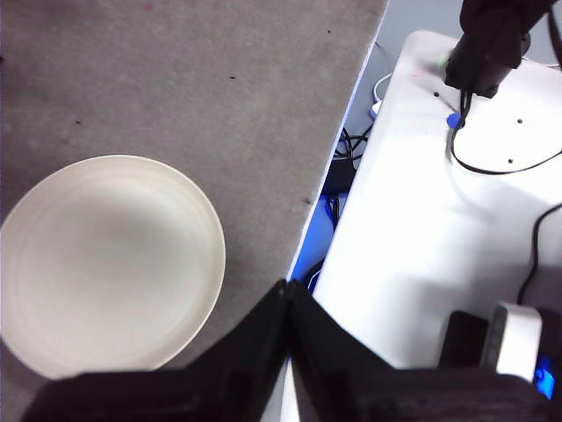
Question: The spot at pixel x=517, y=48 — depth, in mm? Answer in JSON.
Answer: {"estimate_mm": 364}

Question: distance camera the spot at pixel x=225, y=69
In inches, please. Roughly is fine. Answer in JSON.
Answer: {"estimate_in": 17}

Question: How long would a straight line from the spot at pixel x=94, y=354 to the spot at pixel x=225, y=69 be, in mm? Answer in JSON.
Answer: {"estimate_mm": 307}

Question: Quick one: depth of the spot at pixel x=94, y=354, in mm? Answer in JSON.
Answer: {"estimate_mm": 337}

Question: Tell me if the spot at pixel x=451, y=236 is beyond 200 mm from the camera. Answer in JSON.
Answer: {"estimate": true}

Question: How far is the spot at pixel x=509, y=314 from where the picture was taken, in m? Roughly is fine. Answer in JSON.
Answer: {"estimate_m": 0.26}

